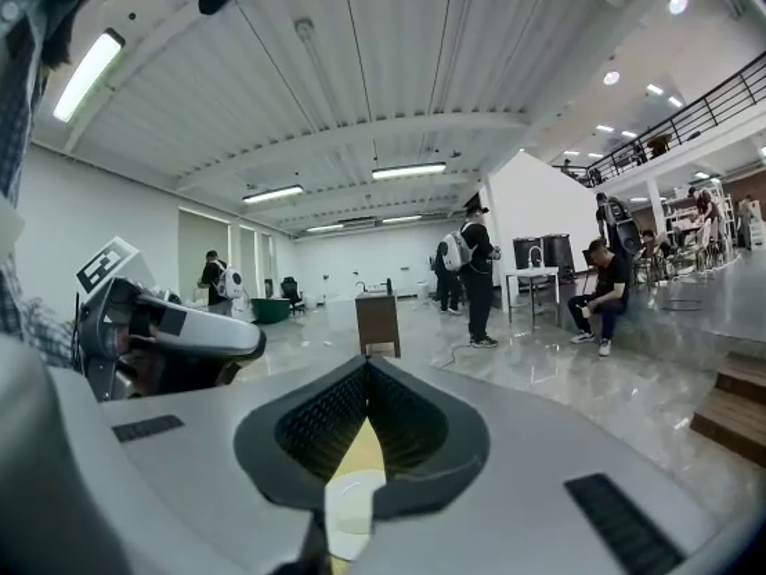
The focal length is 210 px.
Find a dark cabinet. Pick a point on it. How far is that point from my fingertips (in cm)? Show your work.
Where the fingertips would meet: pixel (355, 355), depth ≈ 10.7 cm
Dark cabinet: pixel (378, 321), depth ≈ 228.1 cm
Ahead = object depth - fingertip depth = 228.1 - 10.7 = 217.4 cm
Right of the fingertips ≈ 11.7 cm
Down from the fingertips ≈ 66.4 cm
Straight-line distance = √(ahead² + right² + down²) = √(217.4² + 11.7² + 66.4²) = 227.6 cm
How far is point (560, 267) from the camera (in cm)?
325.7
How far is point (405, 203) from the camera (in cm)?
480.2
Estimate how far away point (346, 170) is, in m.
3.574
